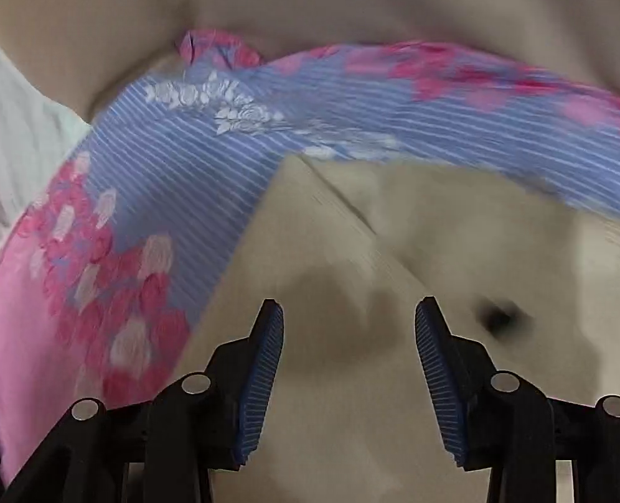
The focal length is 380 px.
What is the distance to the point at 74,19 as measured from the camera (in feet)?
1.007

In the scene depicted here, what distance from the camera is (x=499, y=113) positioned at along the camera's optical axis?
214 mm

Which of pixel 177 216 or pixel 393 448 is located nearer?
pixel 393 448

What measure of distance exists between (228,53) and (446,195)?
310mm

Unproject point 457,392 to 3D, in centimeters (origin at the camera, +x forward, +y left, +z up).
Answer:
(8.1, -3.3, -3.3)

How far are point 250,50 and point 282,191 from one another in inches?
9.09

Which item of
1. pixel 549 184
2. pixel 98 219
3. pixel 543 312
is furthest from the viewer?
pixel 98 219

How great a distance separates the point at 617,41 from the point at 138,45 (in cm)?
46.8

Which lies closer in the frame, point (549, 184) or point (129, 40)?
point (549, 184)

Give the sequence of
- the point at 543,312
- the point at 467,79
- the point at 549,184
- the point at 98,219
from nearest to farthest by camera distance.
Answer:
the point at 543,312, the point at 549,184, the point at 467,79, the point at 98,219

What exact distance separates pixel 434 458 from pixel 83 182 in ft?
1.282

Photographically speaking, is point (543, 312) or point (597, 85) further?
point (597, 85)

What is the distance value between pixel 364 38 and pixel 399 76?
6.1cm

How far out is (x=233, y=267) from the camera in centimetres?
21.3

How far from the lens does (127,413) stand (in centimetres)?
8.1

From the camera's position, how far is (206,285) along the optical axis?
0.238 metres

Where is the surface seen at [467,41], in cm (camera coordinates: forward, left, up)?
(23.2, -11.2, 15.0)

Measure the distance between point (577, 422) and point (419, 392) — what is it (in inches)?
3.51

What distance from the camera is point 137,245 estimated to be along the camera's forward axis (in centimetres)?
27.9

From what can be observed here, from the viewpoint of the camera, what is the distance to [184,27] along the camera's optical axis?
0.394 m

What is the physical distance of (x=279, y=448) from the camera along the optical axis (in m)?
0.166

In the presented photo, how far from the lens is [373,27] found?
269 mm

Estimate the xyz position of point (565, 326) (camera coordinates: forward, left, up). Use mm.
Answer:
(136, -107, -34)
